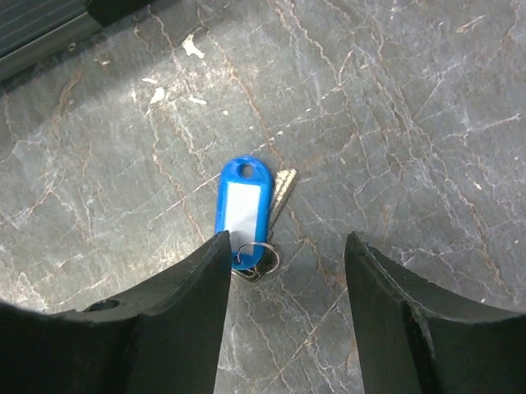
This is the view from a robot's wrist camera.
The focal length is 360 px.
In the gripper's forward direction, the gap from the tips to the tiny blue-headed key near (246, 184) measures 1.6 cm.
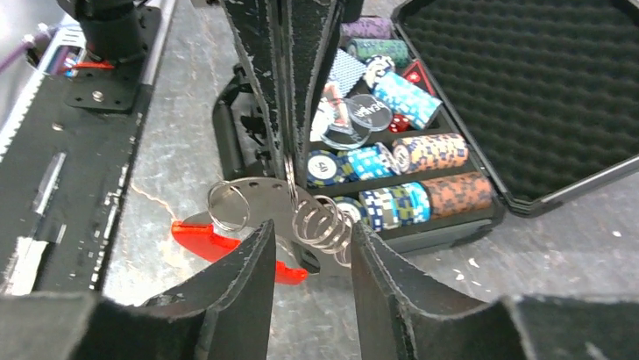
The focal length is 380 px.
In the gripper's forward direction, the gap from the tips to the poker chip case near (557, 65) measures 28.4 cm.
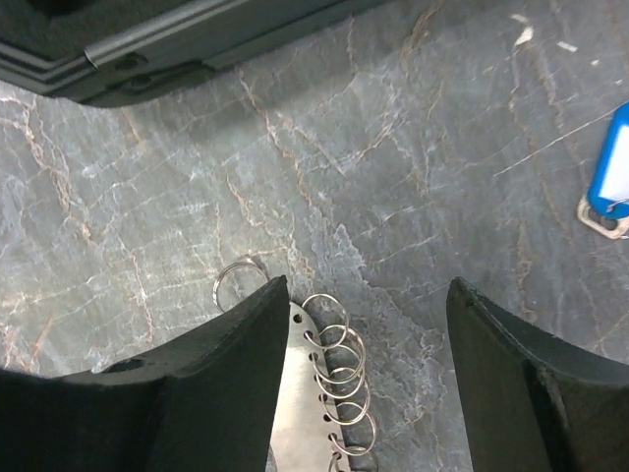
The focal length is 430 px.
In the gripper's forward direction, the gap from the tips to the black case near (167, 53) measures 3.6 cm.
